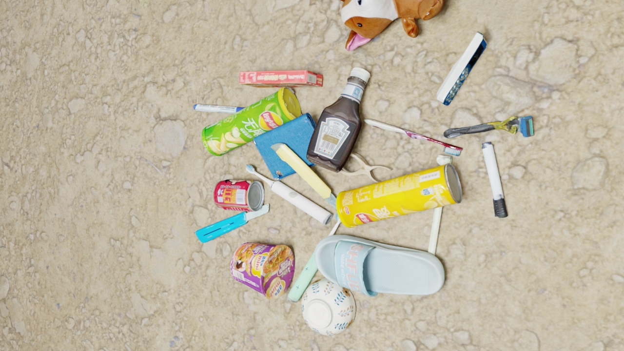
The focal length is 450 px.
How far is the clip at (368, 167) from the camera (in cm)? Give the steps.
Edges: (352, 152), (391, 169)
Physical size across the line of sight: about 8.1 cm
Size in the image = sqrt((391 - 352)^2 + (169 - 152)^2) = 43 px
Distance = focal length * physical size / size in the image = 450 * 8.1 / 43 = 84.8 cm
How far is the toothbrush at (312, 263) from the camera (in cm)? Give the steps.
Edges: (340, 219), (291, 301)
Physical size across the line of sight: about 19.3 cm
Size in the image = sqrt((340 - 291)^2 + (301 - 219)^2) = 96 px
Distance = focal length * physical size / size in the image = 450 * 19.3 / 96 = 90.5 cm
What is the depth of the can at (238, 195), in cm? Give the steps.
Edges: (213, 194), (264, 196)
Physical size across the line of sight: about 10.9 cm
Size in the image = sqrt((264 - 213)^2 + (196 - 194)^2) = 51 px
Distance = focal length * physical size / size in the image = 450 * 10.9 / 51 = 96.2 cm
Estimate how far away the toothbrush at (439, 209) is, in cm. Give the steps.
Edges: (444, 154), (435, 254)
Physical size across the line of sight: about 17.9 cm
Size in the image = sqrt((444 - 435)^2 + (254 - 154)^2) = 100 px
Distance = focal length * physical size / size in the image = 450 * 17.9 / 100 = 80.5 cm
